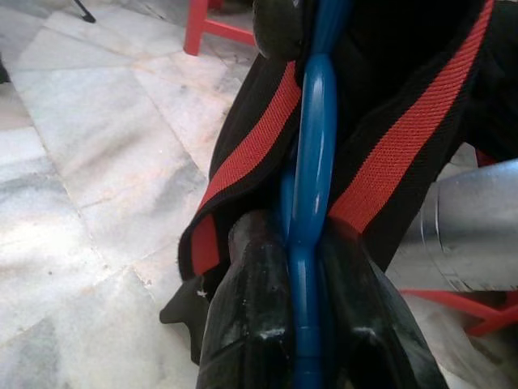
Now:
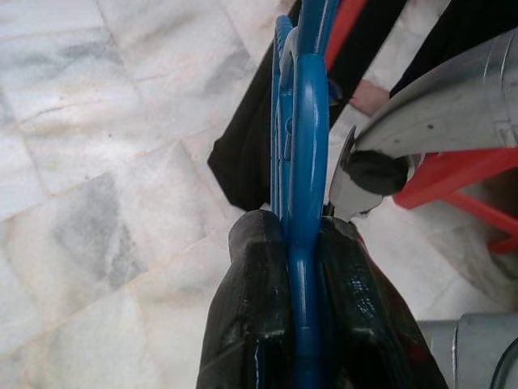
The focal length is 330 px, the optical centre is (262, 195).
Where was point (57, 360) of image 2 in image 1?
out of view
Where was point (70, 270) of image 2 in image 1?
out of view
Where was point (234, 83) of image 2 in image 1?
[184, 196]
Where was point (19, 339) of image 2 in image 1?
out of view
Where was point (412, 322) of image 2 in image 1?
on the gripper
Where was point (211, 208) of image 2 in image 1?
[170, 341]
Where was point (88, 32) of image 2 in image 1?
[28, 163]
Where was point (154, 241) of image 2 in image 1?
out of view
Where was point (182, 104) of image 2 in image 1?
[131, 227]
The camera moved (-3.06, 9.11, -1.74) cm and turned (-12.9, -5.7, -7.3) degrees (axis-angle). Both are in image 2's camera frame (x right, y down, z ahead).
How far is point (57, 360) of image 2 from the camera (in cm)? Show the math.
In image 1: out of view, so can't triangulate
Depth ≈ 64.1 cm
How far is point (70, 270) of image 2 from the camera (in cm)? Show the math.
In image 1: out of view, so can't triangulate
Depth ≈ 69.0 cm
